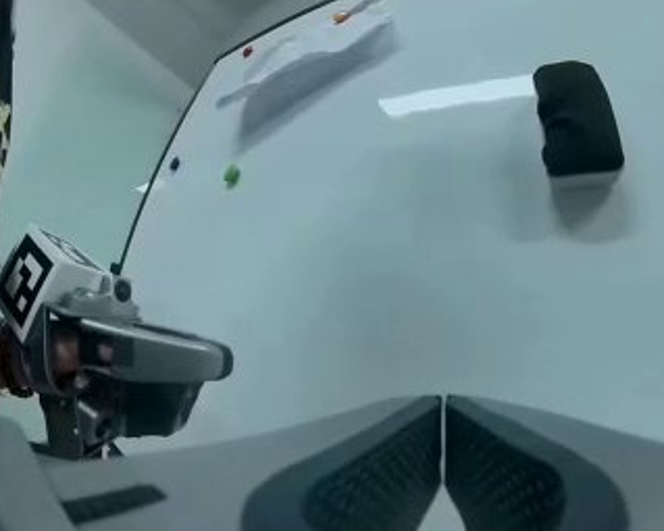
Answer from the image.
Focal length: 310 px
<question>Okay, pixel 454,454 versus pixel 506,5: which one's closer to the camera?</question>
<answer>pixel 454,454</answer>
<question>Estimate depth: pixel 252,355. No need to be exact. Say it as you would aloud.</question>
<answer>three hundred eighteen millimetres</answer>
<question>Compute the depth difference, pixel 442,78 minus pixel 488,430. No need to be exact. Say it as you would aloud.</question>
<answer>two hundred thirty-four millimetres</answer>
<question>What's the distance to pixel 604,123 from the camera position? No need to be exact. Say it as you would aloud.</question>
<answer>one hundred forty-six millimetres</answer>
<question>Please compute the straight-line distance between pixel 252,355 and pixel 344,57. No need to be exact. Say it as you would aloud.</question>
<answer>three hundred ninety-one millimetres</answer>
<question>What's the depth to pixel 344,57? No need to be exact. Say it as you would aloud.</question>
<answer>three hundred ninety-seven millimetres</answer>
